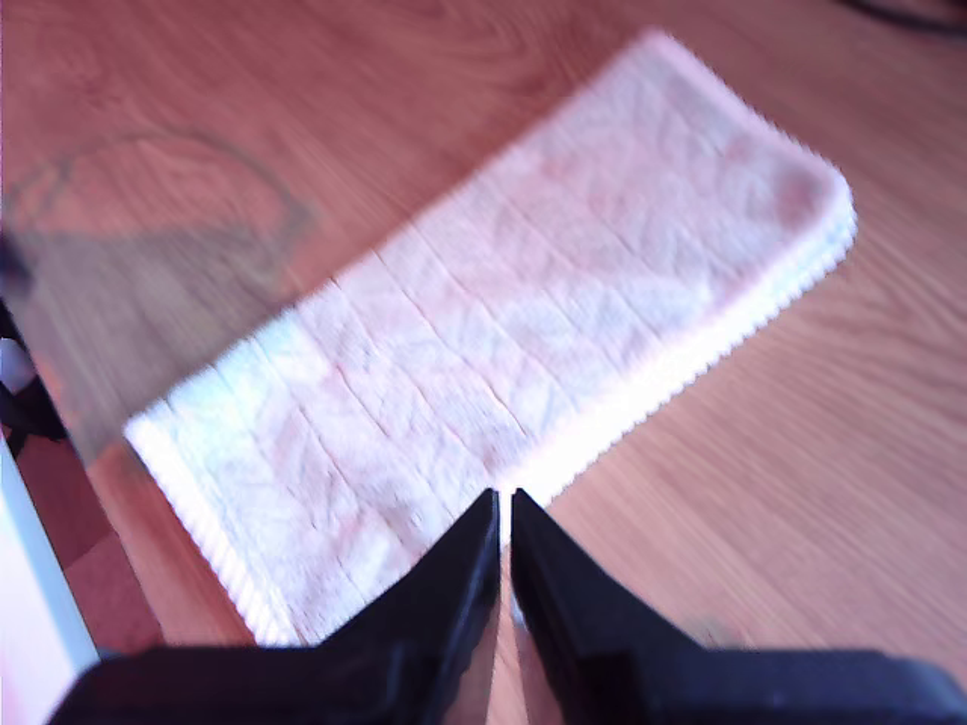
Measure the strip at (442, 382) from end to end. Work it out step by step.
Actual size ~ 27.9 cm
Endpoints: (210, 556), (778, 133)
Apparent size = sqrt((778 - 210)**2 + (556 - 133)**2) = 708 px
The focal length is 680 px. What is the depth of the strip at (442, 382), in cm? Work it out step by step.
Distance = focal length * actual size / apparent size = 680 * 27.9 / 708 = 26.8 cm
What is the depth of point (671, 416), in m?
0.26
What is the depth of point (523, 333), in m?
0.27
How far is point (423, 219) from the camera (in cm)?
30.5
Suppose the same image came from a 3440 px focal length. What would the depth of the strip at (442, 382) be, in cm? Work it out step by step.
Distance = focal length * actual size / apparent size = 3440 * 27.9 / 708 = 135.6 cm
